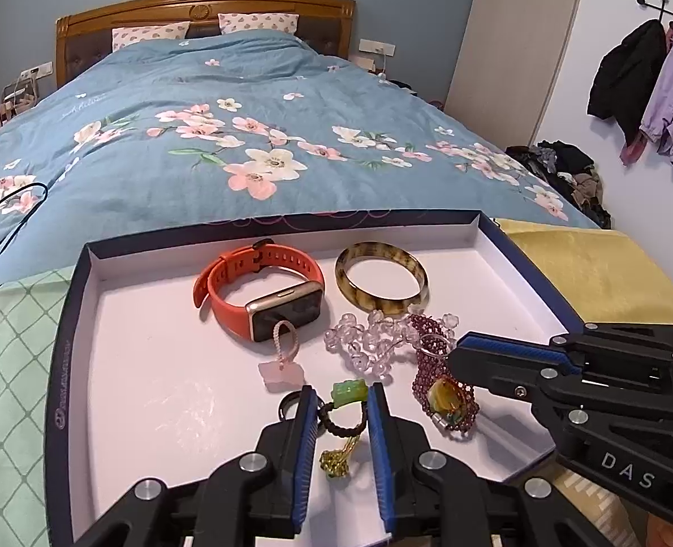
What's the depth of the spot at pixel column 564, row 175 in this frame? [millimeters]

1326

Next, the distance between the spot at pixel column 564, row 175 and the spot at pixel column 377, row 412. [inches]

66.5

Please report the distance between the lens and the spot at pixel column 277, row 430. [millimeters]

94

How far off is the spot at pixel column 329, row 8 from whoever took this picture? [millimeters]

1654

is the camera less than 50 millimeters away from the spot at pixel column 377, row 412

No

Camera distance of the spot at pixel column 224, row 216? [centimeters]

38.5

